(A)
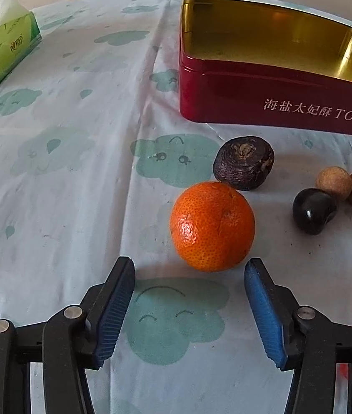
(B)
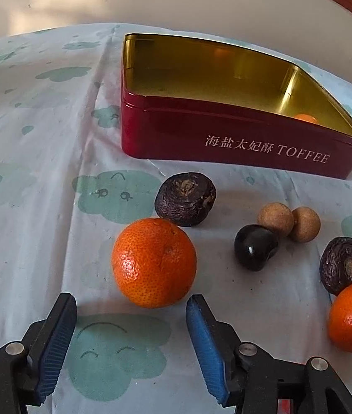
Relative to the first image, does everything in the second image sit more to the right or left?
left
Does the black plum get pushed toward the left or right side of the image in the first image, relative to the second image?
right
